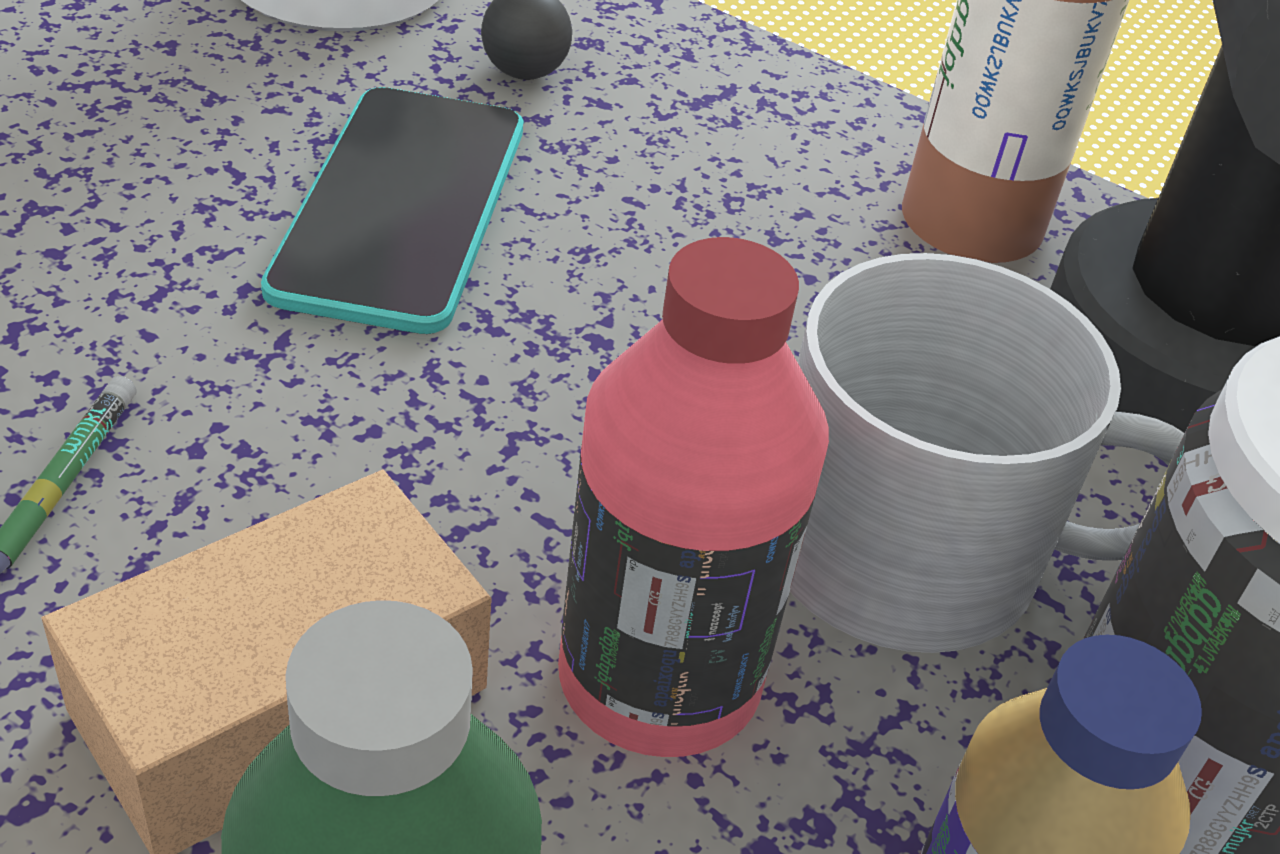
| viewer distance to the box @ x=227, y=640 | 39 centimeters |
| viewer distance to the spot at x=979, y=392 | 50 centimeters |
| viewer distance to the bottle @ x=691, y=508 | 35 centimeters |
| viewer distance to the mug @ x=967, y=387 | 50 centimeters |
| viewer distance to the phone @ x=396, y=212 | 58 centimeters |
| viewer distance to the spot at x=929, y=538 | 43 centimeters |
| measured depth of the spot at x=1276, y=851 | 40 centimeters |
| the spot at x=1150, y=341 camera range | 53 centimeters |
